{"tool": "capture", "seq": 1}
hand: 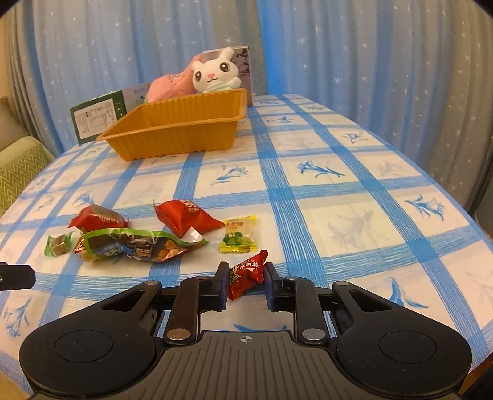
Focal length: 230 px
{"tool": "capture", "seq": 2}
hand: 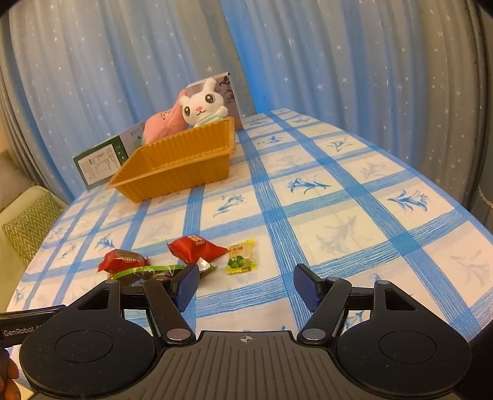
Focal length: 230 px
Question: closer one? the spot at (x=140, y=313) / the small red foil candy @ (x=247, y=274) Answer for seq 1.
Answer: the spot at (x=140, y=313)

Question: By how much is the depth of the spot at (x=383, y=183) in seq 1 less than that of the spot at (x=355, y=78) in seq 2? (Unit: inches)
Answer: 16.3 in

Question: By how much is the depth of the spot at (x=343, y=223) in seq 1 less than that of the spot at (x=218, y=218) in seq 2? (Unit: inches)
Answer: 4.5 in

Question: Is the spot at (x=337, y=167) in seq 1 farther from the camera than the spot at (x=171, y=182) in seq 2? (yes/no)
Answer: no

